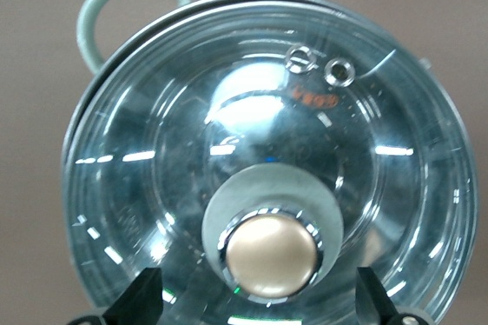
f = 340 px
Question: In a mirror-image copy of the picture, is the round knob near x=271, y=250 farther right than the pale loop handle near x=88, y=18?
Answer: no

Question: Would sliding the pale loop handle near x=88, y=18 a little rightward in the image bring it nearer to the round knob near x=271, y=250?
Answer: yes

